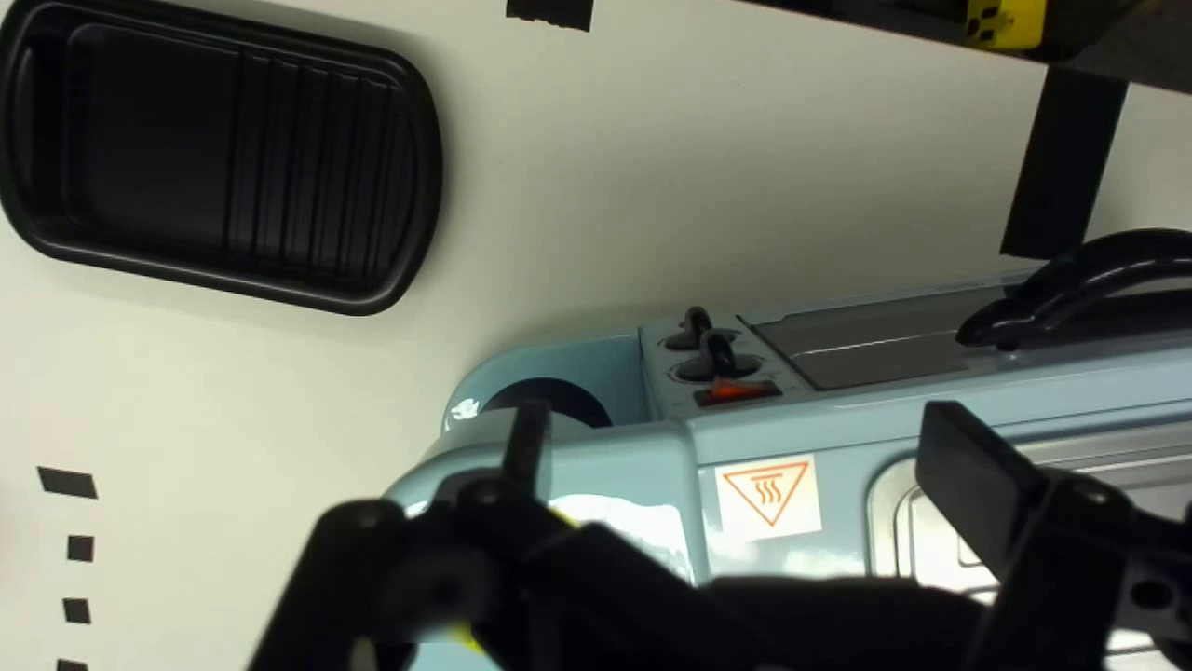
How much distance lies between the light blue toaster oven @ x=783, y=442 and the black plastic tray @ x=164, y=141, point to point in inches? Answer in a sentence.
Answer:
The real-world distance between the light blue toaster oven @ x=783, y=442 and the black plastic tray @ x=164, y=141 is approximately 15.9 inches.
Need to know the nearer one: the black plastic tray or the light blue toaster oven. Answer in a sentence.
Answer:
Comparing the black plastic tray with the light blue toaster oven, the nearer to the camera is the light blue toaster oven.
